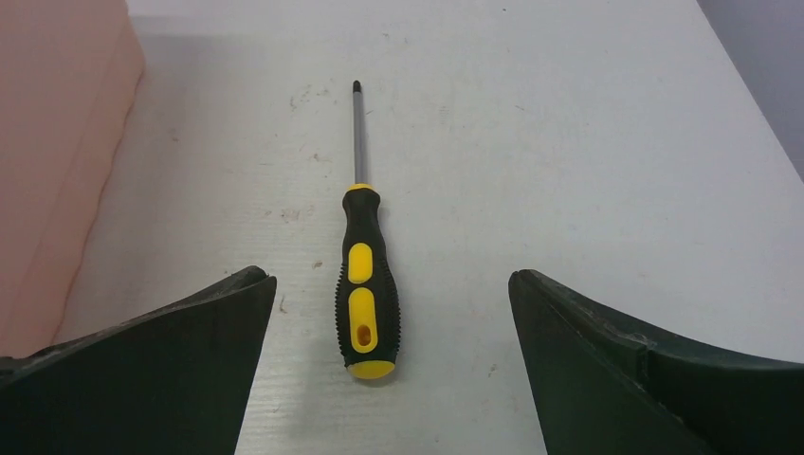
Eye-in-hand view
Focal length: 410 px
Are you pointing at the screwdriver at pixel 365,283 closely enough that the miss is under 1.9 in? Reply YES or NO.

YES

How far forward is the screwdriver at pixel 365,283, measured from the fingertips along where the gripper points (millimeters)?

The screwdriver at pixel 365,283 lies ahead of the gripper tips, along the gripper axis, by 20 mm.

